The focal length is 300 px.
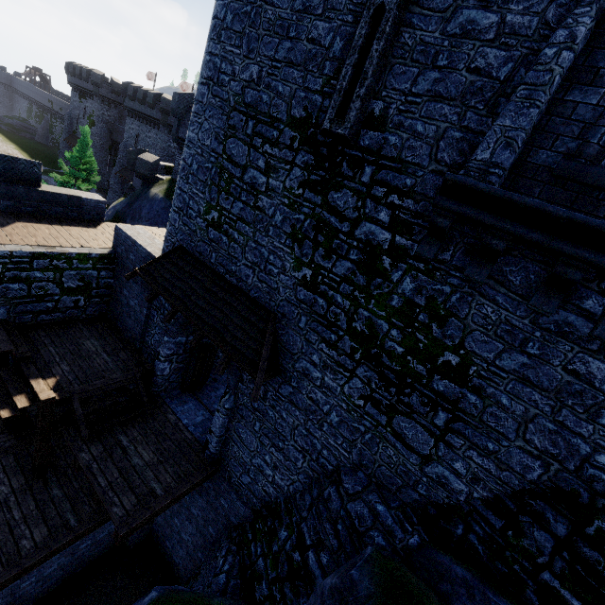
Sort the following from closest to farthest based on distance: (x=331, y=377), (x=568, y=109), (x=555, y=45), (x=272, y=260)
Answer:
(x=555, y=45) → (x=568, y=109) → (x=331, y=377) → (x=272, y=260)

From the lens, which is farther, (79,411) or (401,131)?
(79,411)

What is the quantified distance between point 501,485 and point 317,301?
15.8 feet

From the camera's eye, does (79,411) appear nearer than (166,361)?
Yes

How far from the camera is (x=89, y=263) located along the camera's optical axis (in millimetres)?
11102

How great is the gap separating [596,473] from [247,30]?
1118cm

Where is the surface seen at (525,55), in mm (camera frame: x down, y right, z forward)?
(-3703, 3335, 4531)

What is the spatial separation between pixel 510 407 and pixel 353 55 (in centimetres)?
705

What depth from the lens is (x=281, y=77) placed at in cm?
693

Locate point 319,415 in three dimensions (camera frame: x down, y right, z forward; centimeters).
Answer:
(273, 42, 731)

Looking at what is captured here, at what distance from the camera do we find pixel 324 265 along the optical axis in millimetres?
6809

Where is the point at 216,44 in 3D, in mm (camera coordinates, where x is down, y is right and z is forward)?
(-6739, -2238, 7914)

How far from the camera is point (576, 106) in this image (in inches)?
179

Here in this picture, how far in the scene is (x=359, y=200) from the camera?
620 centimetres

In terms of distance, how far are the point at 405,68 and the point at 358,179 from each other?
1981 mm

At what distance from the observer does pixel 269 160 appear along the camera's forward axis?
7.35m

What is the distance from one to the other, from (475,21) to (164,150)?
45463mm

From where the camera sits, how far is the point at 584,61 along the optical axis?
4.46m

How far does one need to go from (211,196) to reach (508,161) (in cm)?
705

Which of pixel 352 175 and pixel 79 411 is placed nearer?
pixel 352 175

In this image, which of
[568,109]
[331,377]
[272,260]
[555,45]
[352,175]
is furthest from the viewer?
[272,260]

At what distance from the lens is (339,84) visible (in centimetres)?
603

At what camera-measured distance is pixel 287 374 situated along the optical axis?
7738 mm
